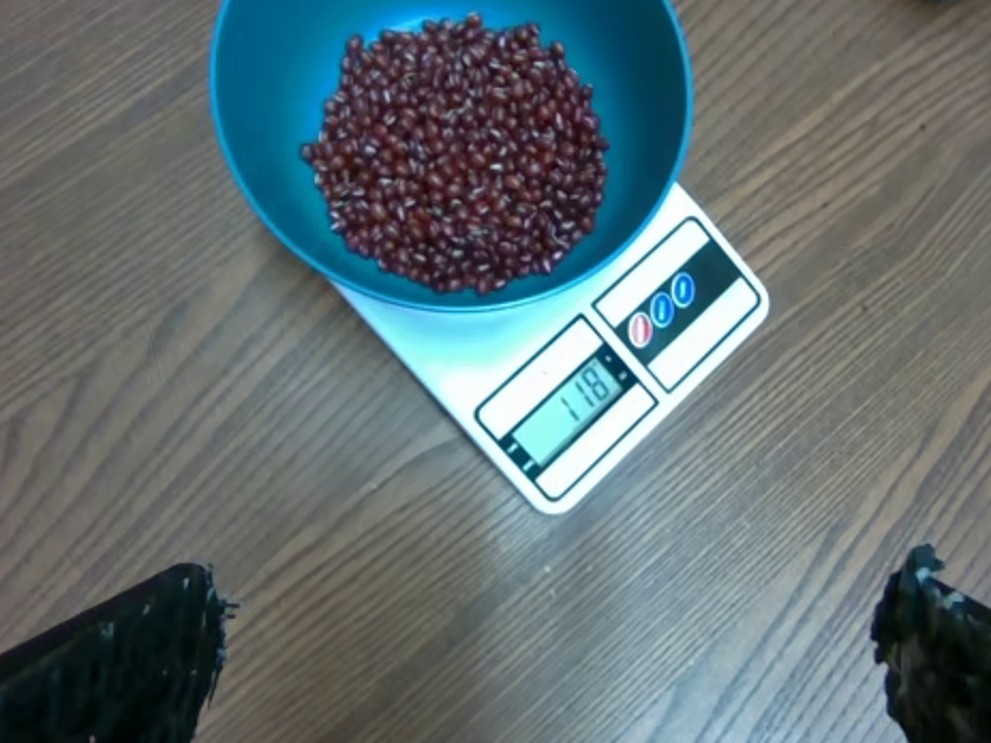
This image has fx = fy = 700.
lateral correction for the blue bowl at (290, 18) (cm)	10.4 to the left
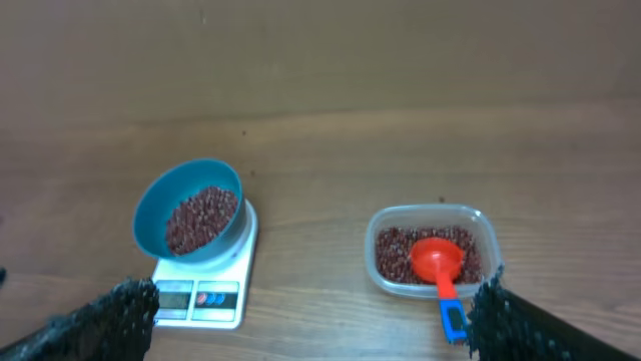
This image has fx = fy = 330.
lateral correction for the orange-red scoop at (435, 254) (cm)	15.0 to the right
